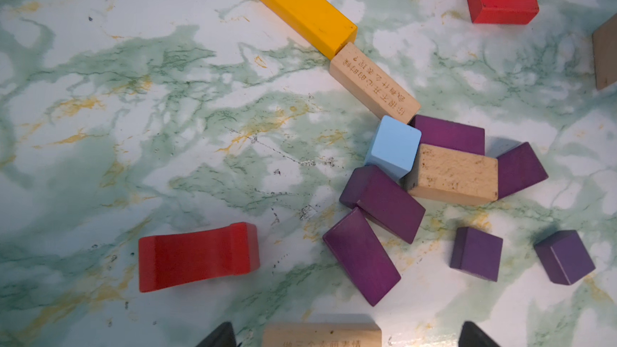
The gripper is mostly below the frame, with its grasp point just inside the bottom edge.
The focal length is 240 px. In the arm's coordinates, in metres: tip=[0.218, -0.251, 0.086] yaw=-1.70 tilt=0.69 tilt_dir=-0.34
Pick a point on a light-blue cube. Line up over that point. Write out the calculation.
Light-blue cube: pixel (392, 153)
Where the gripper would land: (323, 297)
Gap right in the picture ~ 0.043 m
Gap up in the picture ~ 0.091 m
Picture right, in the arm's axes = (cos(yaw), sin(yaw)) = (cos(-1.70), sin(-1.70)) = (-0.129, -0.992)
Picture up, in the arm's axes = (-sin(yaw), cos(yaw)) = (0.992, -0.129)
Move = gap right * picture right + gap up * picture up = 0.043 * (-0.129, -0.992) + 0.091 * (0.992, -0.129) = (0.085, -0.054) m
New position = tip + move = (0.218, -0.251) + (0.085, -0.054) = (0.303, -0.305) m
Length of the move = sqrt(0.085**2 + (-0.054)**2) = 0.101 m
Lined up to begin with (within 0.02 m)? 0.101 >= 0.02, so no
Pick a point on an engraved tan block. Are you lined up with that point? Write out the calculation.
Engraved tan block: pixel (377, 91)
Where the gripper would land: (323, 297)
Gap right in the picture ~ 0.039 m
Gap up in the picture ~ 0.145 m
Picture right, in the arm's axes = (cos(yaw), sin(yaw)) = (cos(-1.70), sin(-1.70)) = (-0.129, -0.992)
Picture up, in the arm's axes = (-sin(yaw), cos(yaw)) = (0.992, -0.129)
Move = gap right * picture right + gap up * picture up = 0.039 * (-0.129, -0.992) + 0.145 * (0.992, -0.129) = (0.139, -0.057) m
New position = tip + move = (0.218, -0.251) + (0.139, -0.057) = (0.357, -0.308) m
Length of the move = sqrt(0.139**2 + (-0.057)**2) = 0.150 m
Lined up (within 0.02 m)? 0.150 >= 0.02, so no
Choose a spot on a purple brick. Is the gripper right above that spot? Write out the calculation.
Purple brick: pixel (351, 240)
Where the gripper would land: (323, 297)
Gap right in the picture ~ 0.016 m
Gap up in the picture ~ 0.036 m
Picture right, in the arm's axes = (cos(yaw), sin(yaw)) = (cos(-1.70), sin(-1.70)) = (-0.129, -0.992)
Picture up, in the arm's axes = (-sin(yaw), cos(yaw)) = (0.992, -0.129)
Move = gap right * picture right + gap up * picture up = 0.016 * (-0.129, -0.992) + 0.036 * (0.992, -0.129) = (0.034, -0.021) m
New position = tip + move = (0.218, -0.251) + (0.034, -0.021) = (0.252, -0.272) m
Length of the move = sqrt(0.034**2 + (-0.021)**2) = 0.040 m
Lined up (within 0.02 m)? 0.040 >= 0.02, so no
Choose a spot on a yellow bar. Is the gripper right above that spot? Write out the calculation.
Yellow bar: pixel (322, 25)
Where the gripper would land: (323, 297)
Gap right in the picture ~ -0.005 m
Gap up in the picture ~ 0.194 m
Picture right, in the arm's axes = (cos(yaw), sin(yaw)) = (cos(-1.70), sin(-1.70)) = (-0.129, -0.992)
Picture up, in the arm's axes = (-sin(yaw), cos(yaw)) = (0.992, -0.129)
Move = gap right * picture right + gap up * picture up = -0.005 * (-0.129, -0.992) + 0.194 * (0.992, -0.129) = (0.193, -0.020) m
New position = tip + move = (0.218, -0.251) + (0.193, -0.020) = (0.411, -0.271) m
Length of the move = sqrt(0.193**2 + (-0.020)**2) = 0.194 m
Lined up (within 0.02 m)? 0.194 >= 0.02, so no
